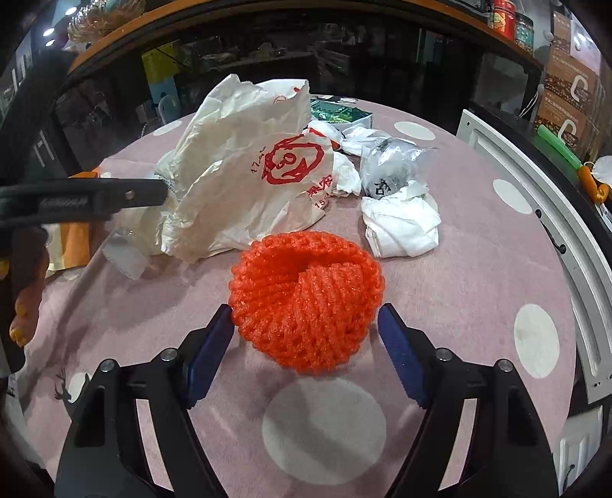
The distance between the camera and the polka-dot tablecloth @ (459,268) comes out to 16 centimetres.
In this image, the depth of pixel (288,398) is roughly 11 centimetres.
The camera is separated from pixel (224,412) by 11 centimetres.
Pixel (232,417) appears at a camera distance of 11 centimetres.
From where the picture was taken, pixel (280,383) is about 12 centimetres away.
